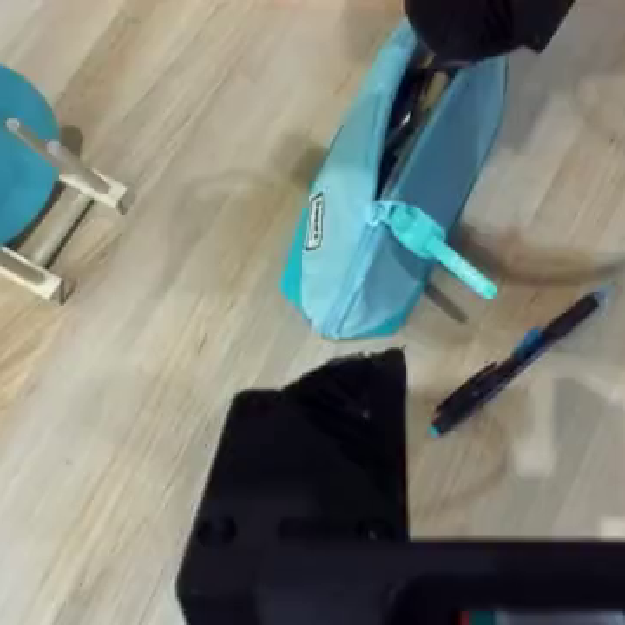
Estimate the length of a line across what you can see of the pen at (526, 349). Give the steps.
Physical size ≈ 14.2 cm
Endpoints: (429, 432), (600, 288)
Size in the image = √((600 - 429)² + (432 - 288)²) = 224 px
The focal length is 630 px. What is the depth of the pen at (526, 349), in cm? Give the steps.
Depth = focal length × physical size / size in the image = 630 × 14.2 / 224 = 39.9 cm
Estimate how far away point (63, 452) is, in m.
0.374
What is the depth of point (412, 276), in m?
0.352
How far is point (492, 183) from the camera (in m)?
0.416
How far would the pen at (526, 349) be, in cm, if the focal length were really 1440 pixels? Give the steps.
Depth = focal length × physical size / size in the image = 1440 × 14.2 / 224 = 91.3 cm
